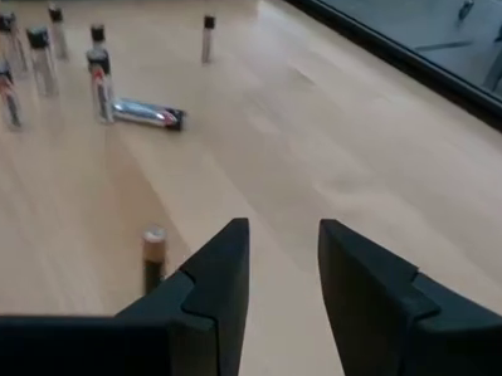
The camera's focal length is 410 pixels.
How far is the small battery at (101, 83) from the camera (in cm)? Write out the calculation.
Actual span ≈ 5.1 cm
Opposite edges: (96, 47), (107, 122)
Span in the image = √((107 − 96)² + (122 − 47)²) = 76 px
Depth = focal length × actual span / span in the image = 410 × 5.1 / 76 = 27.5 cm
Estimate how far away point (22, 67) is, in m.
0.320
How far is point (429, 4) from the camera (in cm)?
381.0
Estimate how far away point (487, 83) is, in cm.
255.4
